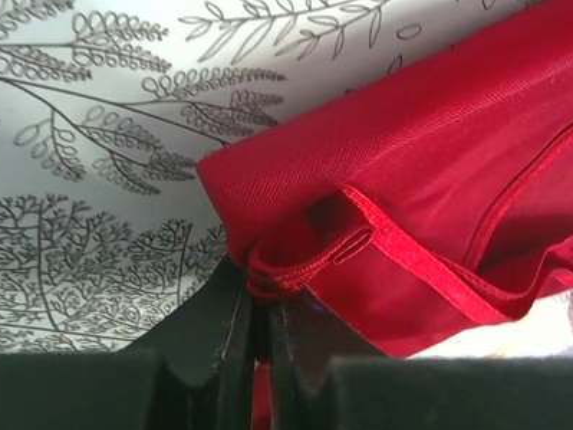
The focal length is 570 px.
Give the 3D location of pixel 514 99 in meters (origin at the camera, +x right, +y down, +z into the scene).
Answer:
(0.060, -0.030, 0.149)

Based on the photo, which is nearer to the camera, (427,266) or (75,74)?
(75,74)

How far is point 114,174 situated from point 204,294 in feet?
0.094

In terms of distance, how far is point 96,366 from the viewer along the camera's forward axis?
3.2cm

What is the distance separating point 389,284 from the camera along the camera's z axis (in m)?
0.193

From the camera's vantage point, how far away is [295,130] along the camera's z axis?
0.111 meters

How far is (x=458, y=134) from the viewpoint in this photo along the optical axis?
0.146 m

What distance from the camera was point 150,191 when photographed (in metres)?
0.116

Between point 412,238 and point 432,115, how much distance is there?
5.6 cm

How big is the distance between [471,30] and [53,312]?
0.116 metres

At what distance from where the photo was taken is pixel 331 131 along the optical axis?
0.365ft

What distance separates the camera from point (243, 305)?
9.9 cm

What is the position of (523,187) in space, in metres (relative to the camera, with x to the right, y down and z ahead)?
(0.084, -0.010, 0.202)

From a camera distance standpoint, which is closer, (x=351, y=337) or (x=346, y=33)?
(x=351, y=337)

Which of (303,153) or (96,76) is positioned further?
(303,153)

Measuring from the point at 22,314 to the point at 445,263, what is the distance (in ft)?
0.415

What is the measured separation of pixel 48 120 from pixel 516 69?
9.6 cm

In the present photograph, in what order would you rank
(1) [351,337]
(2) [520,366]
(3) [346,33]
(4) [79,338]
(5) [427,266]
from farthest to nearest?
(5) [427,266], (4) [79,338], (3) [346,33], (1) [351,337], (2) [520,366]

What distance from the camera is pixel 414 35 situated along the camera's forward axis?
11.7 centimetres

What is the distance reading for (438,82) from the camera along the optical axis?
118 millimetres

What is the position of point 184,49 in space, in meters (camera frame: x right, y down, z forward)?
(-0.017, -0.027, 0.092)

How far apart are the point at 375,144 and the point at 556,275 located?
0.206 m

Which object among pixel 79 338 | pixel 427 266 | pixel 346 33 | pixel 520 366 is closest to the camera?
pixel 520 366
